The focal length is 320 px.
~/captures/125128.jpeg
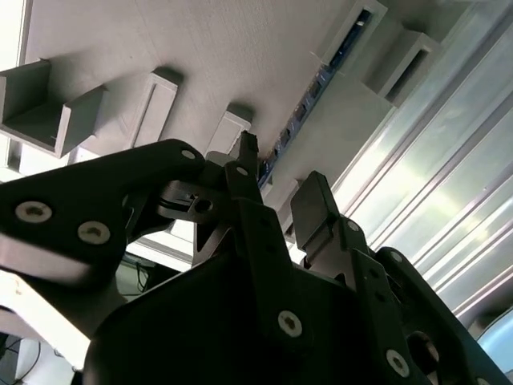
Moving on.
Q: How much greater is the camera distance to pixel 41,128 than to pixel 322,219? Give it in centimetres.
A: 4.6 centimeters
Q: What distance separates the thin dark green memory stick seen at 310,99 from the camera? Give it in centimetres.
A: 17.6 centimeters
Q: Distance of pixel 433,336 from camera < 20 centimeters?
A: yep
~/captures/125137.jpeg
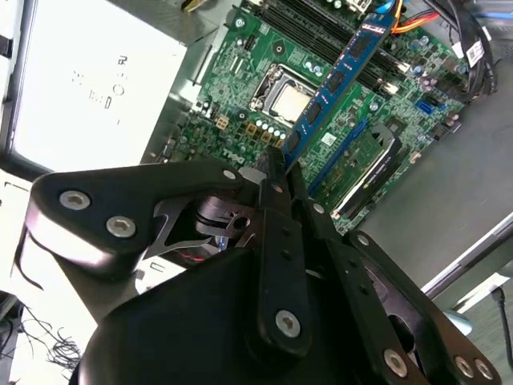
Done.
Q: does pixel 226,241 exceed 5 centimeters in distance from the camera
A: yep
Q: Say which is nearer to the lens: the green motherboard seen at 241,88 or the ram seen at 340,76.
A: the ram
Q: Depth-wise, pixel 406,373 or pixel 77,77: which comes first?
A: pixel 406,373
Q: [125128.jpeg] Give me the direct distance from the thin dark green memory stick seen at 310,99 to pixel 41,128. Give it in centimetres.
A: 15.4 centimeters
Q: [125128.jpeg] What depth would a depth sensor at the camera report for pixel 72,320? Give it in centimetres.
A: 6.2 centimeters
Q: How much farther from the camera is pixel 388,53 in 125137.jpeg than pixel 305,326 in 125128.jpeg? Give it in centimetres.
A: 22.1 centimeters
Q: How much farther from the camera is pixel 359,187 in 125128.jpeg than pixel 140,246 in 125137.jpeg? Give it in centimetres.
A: 16.0 centimeters
